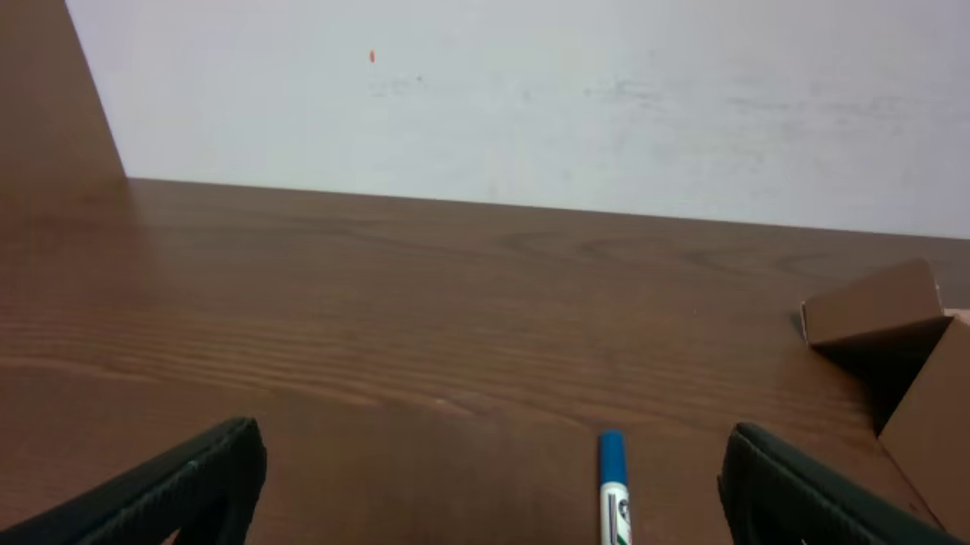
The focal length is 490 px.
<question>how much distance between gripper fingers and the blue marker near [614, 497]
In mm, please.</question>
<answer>It's 196 mm.</answer>
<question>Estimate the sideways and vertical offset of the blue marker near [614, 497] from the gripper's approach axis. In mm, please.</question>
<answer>It's 67 mm to the right and 148 mm down in the gripper's frame.</answer>
